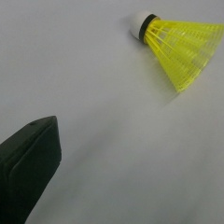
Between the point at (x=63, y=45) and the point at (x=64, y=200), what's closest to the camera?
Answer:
the point at (x=64, y=200)
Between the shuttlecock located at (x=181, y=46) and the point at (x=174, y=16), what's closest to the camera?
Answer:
the shuttlecock located at (x=181, y=46)
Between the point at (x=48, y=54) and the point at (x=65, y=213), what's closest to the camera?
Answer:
the point at (x=65, y=213)
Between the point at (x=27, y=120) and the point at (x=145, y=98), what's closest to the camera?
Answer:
the point at (x=27, y=120)
